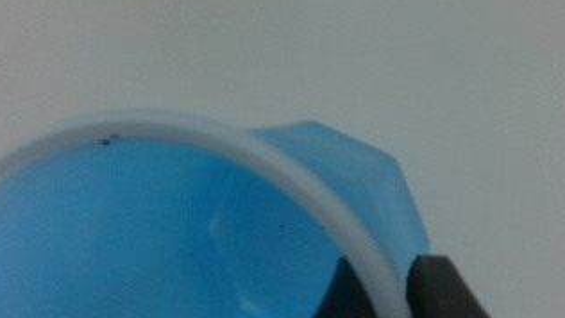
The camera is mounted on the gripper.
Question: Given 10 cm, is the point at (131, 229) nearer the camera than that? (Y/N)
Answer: N.

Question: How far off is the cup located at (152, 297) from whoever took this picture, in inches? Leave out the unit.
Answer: 7.7

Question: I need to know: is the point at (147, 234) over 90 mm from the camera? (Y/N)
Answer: Y.

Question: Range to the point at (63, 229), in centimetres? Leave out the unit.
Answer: 20.0

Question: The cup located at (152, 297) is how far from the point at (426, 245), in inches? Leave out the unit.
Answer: 3.0

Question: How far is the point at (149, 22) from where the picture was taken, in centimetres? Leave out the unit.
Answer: 23.5

